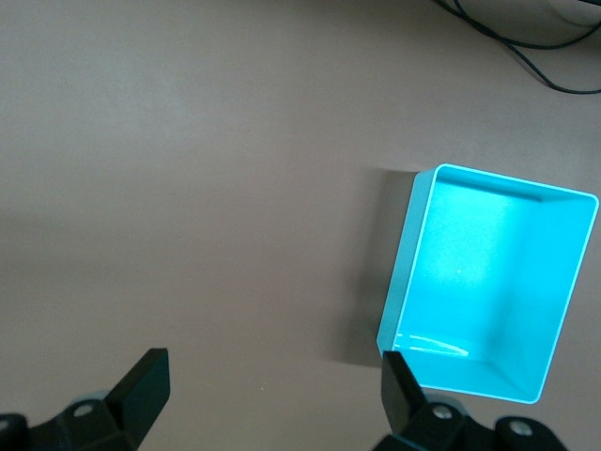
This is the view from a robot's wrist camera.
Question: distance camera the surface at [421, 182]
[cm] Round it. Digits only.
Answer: 55

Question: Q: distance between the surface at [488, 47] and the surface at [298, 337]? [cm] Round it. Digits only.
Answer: 56

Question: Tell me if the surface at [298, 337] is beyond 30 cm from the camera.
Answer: Yes

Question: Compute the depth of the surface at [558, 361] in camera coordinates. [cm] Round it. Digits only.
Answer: 65

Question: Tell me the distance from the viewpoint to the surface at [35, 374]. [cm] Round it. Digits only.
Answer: 60

